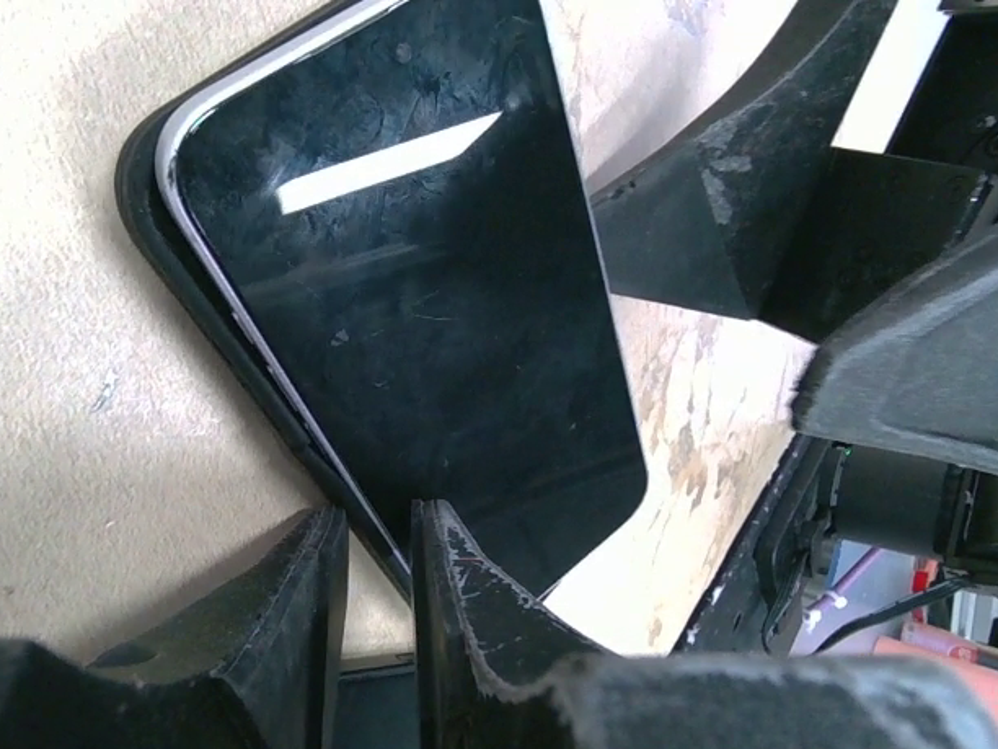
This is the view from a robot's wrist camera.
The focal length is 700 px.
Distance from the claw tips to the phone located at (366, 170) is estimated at 2.8 in.
